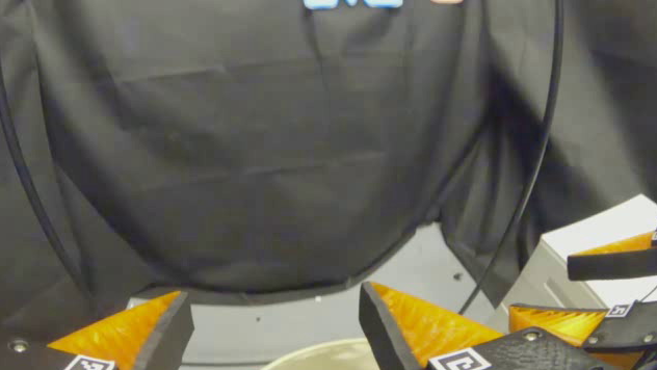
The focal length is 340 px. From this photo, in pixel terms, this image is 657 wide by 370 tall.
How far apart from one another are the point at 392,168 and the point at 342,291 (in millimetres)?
620

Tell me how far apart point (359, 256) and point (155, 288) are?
0.878 metres

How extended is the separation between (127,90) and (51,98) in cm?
28.6

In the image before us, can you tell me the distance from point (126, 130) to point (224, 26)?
1.501ft

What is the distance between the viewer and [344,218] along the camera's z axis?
1.186 meters

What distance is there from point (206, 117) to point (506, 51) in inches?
40.72

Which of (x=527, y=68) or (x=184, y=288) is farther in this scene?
(x=184, y=288)

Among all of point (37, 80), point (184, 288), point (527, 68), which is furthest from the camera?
point (184, 288)

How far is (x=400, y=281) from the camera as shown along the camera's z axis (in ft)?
4.489

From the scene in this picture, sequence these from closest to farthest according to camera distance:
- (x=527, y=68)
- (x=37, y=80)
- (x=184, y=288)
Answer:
(x=37, y=80), (x=527, y=68), (x=184, y=288)

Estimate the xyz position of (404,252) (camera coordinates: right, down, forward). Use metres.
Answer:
(0.362, 0.361, 1.505)

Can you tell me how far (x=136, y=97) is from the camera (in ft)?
2.634

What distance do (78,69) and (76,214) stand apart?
576 mm

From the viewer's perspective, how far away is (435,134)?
1111 millimetres

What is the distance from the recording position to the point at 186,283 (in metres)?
1.234

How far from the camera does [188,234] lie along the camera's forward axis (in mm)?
1069

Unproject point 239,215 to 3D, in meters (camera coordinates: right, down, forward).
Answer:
(-0.288, 0.121, 1.070)

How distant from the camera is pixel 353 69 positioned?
916 mm

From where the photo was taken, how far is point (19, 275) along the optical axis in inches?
26.48

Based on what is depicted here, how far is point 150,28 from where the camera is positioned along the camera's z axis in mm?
727

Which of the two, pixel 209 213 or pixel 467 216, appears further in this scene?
pixel 467 216

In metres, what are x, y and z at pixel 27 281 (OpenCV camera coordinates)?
(-0.918, 0.426, 0.705)

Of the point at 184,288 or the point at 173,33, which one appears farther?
the point at 184,288
